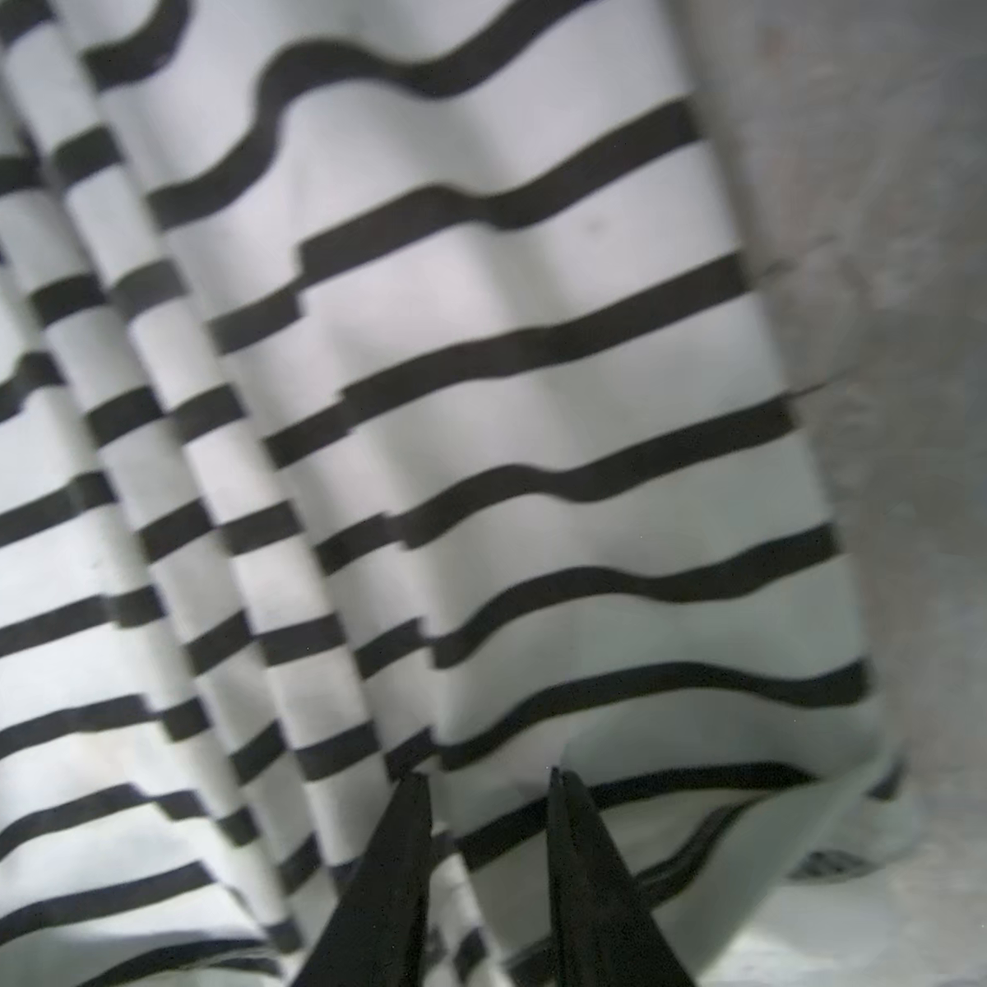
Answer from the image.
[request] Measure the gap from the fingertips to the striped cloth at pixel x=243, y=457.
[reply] From the end effector fingertips to the striped cloth it is 67 millimeters.
